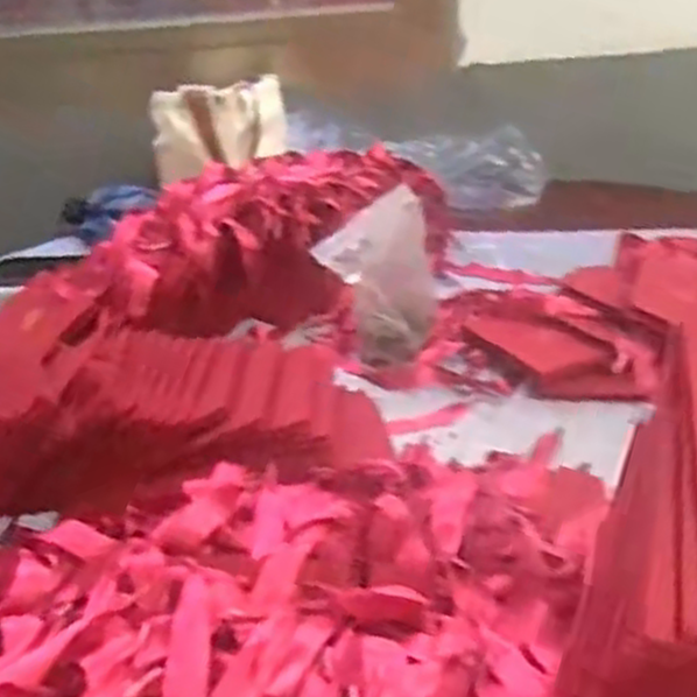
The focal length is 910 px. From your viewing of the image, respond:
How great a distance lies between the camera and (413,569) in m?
0.529

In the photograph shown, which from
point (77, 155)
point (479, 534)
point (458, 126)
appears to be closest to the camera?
point (479, 534)

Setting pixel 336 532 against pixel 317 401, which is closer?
pixel 336 532

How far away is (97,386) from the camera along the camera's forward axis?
0.701 meters

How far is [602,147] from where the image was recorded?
4.896ft

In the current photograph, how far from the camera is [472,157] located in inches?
56.51

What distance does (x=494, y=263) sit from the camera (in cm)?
115.1

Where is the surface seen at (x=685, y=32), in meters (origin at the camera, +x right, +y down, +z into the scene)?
(0.541, -0.507, 1.411)

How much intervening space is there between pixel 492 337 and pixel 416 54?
762 mm

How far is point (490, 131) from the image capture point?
1474mm

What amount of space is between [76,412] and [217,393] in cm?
10.6

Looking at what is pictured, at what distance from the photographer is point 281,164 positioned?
3.564 ft

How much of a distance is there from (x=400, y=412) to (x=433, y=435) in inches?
1.84

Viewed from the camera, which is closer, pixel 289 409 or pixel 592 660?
pixel 592 660

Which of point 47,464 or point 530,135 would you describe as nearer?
point 47,464

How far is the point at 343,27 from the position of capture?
1496 millimetres

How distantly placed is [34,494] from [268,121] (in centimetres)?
70.6

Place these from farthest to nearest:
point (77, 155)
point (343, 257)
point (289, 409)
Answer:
1. point (77, 155)
2. point (343, 257)
3. point (289, 409)

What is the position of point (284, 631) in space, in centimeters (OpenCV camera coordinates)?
(-3.2, 14.3, 47.7)

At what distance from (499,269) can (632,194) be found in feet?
1.217

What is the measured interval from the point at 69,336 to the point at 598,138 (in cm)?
96.9

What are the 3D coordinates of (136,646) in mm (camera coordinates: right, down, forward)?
(-106, 149, 479)

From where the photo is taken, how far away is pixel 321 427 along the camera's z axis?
0.696 meters
